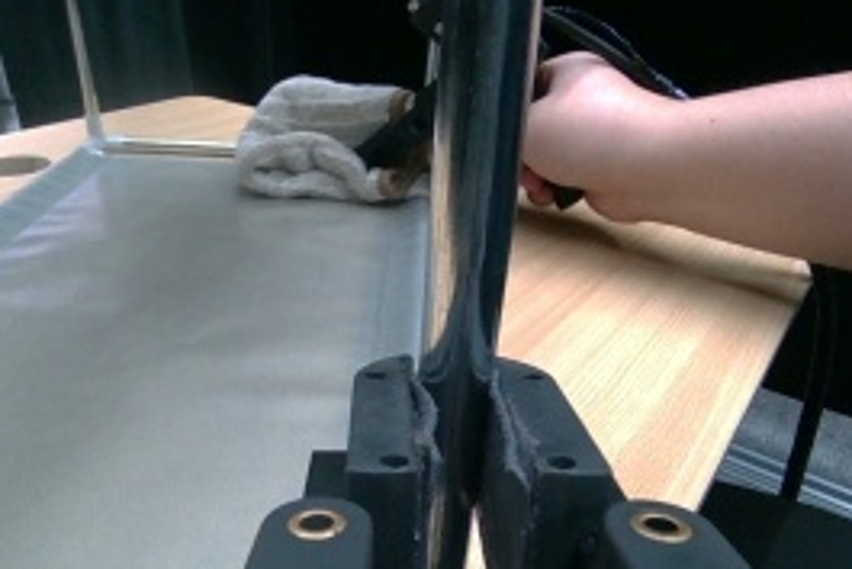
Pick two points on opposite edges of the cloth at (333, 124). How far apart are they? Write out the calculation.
True span ≈ 7.5 cm
Endpoints: (330, 196), (335, 84)
Apparent span = √((335 - 330)² + (196 - 84)²) = 112 px
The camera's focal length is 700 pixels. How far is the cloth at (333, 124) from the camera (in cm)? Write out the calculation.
Depth = focal length · true span / apparent span = 700 · 7.5 / 112 = 46.9 cm
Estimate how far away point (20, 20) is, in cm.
173.7
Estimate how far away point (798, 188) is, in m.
0.32
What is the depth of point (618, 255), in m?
0.42
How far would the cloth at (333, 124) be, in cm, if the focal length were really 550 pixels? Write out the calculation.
Depth = focal length · true span / apparent span = 550 · 7.5 / 112 = 36.8 cm
